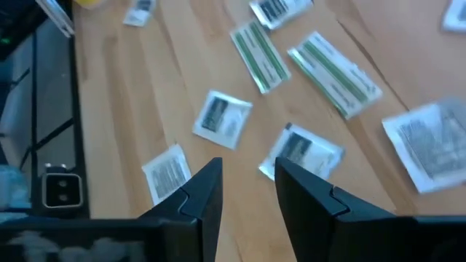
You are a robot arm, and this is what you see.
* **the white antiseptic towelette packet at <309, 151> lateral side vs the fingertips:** right
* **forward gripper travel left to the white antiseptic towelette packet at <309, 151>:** 9 centimetres
